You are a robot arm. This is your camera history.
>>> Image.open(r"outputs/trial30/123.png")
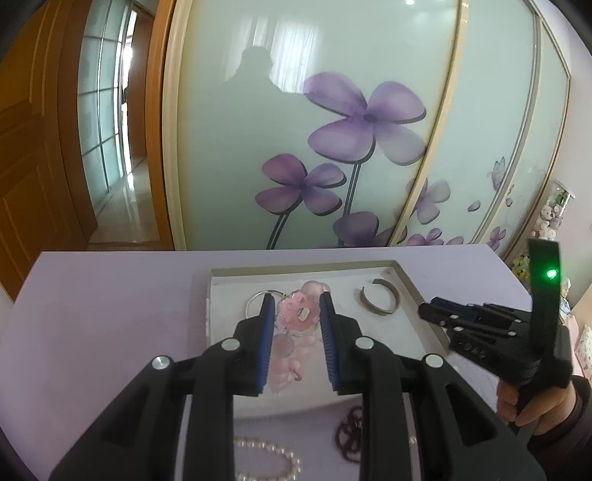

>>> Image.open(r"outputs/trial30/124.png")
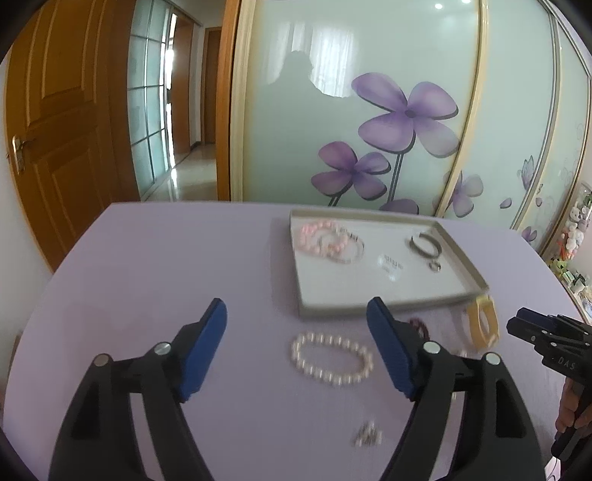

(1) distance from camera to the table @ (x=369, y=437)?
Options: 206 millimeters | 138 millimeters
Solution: 138 millimeters
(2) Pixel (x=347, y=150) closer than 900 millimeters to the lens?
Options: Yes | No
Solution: Yes
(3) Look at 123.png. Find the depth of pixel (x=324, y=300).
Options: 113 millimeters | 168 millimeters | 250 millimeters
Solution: 113 millimeters
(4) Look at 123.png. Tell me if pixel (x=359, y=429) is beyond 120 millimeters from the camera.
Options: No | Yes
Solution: Yes
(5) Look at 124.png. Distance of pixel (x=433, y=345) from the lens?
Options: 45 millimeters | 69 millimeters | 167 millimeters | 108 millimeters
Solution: 69 millimeters
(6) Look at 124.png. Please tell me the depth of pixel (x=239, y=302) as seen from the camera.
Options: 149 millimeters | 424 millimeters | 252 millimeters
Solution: 252 millimeters
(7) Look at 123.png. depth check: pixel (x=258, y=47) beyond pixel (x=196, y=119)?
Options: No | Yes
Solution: No
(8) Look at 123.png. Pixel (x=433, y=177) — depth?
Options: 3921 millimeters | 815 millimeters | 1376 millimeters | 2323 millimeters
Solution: 815 millimeters
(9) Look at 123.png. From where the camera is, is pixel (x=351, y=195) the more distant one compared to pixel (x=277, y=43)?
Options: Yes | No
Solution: Yes
